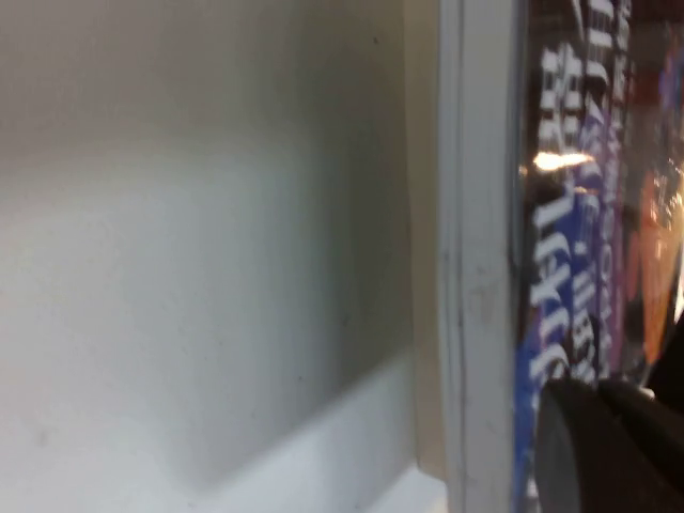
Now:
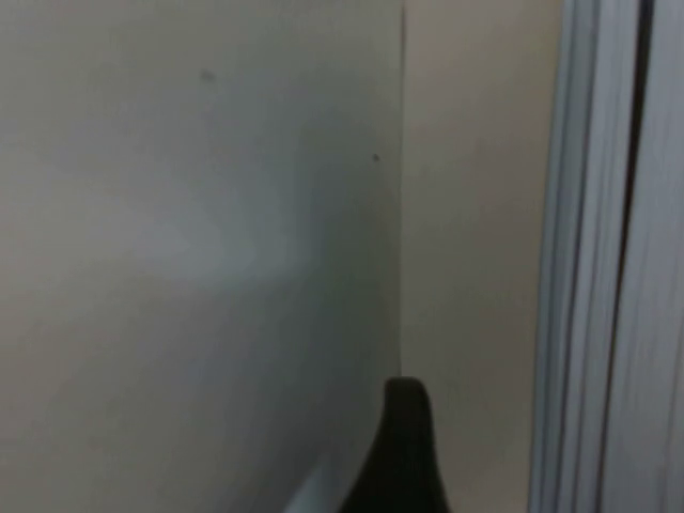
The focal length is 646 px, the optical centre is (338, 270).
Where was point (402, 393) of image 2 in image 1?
on the gripper
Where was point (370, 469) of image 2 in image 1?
on the gripper
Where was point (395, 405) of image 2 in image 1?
on the gripper
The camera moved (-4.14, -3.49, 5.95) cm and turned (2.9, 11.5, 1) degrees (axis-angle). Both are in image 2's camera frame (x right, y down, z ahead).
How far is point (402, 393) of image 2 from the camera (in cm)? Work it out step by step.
Match in image 1: it moves with the camera, so can't triangulate
Estimated depth ≈ 10.6 cm
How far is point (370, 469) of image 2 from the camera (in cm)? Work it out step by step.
Match in image 1: it moves with the camera, so can't triangulate
Estimated depth ≈ 8.3 cm
